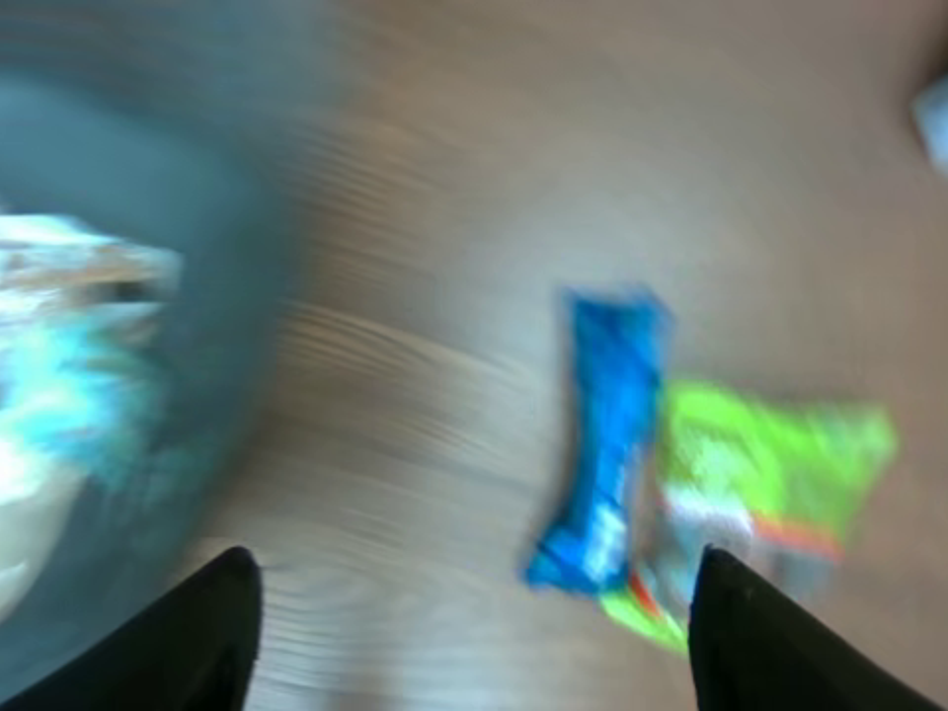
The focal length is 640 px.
* **the green packet at (771, 467) left or right of hand:** right
* **L/R of the glossy blue packet at (621, 326) w.r.t. gripper:** right
* **the green packet at (771, 467) distance along gripper axis:** 251 mm
